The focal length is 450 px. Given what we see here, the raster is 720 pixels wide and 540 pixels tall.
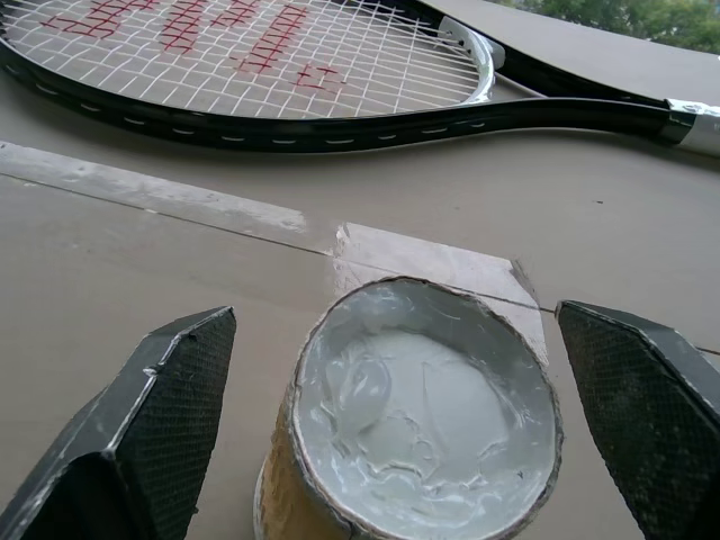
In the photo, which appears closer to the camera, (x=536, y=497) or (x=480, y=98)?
(x=536, y=497)

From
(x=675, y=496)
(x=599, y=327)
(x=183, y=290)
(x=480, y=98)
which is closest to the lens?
(x=675, y=496)

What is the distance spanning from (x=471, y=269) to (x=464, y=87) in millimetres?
159

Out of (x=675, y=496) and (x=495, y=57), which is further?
(x=495, y=57)

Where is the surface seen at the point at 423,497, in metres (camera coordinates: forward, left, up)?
(0.073, -0.011, -0.038)

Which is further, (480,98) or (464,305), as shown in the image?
(480,98)

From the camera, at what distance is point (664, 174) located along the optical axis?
0.870ft

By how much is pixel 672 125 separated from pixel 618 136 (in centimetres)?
3.6

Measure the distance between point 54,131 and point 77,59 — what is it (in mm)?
59

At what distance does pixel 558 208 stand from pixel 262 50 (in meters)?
0.205

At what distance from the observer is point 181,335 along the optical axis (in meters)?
0.075

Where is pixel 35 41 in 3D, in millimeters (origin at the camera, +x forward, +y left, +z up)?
(255, 187, 134)

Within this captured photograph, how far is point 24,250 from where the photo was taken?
0.174 metres

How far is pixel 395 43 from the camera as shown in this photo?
12.51 inches

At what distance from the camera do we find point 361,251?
197 millimetres

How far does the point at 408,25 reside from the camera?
340 mm

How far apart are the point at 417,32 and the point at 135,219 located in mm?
263

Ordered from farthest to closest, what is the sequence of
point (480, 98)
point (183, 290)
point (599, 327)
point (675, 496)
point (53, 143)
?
point (480, 98)
point (53, 143)
point (183, 290)
point (599, 327)
point (675, 496)

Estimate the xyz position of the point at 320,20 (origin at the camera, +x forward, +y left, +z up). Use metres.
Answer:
(0.320, 0.026, 0.181)

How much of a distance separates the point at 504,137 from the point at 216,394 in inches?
9.43

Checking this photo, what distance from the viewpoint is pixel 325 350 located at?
3.22 inches

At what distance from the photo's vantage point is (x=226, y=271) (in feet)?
0.593

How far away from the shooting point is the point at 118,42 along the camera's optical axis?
0.874 feet
